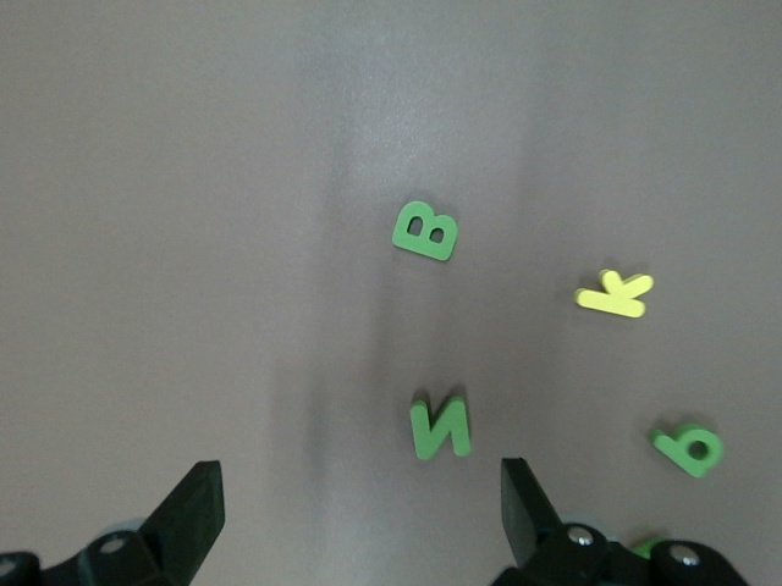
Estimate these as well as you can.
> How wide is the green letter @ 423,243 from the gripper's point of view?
Approximately 3.0 centimetres
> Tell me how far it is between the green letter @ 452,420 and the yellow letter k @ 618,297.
Approximately 10.6 centimetres
